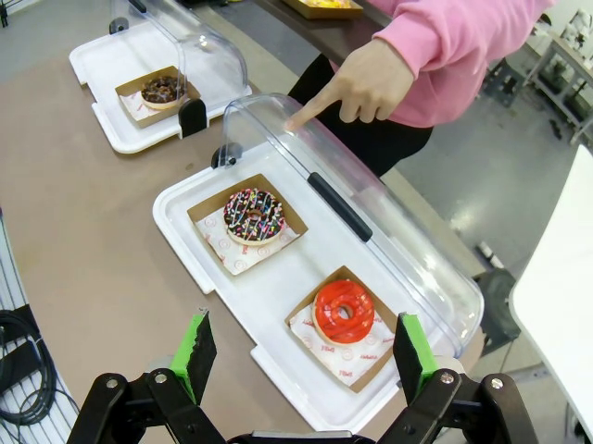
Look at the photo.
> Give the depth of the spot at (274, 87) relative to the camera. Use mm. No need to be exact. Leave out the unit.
2065
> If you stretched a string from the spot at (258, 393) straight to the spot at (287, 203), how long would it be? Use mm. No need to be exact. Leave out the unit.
289
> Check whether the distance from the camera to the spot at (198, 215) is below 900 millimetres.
yes
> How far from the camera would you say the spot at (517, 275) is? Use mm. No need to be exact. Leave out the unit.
1856
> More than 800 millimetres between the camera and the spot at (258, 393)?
no
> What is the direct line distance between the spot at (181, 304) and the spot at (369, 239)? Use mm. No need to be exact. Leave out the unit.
285
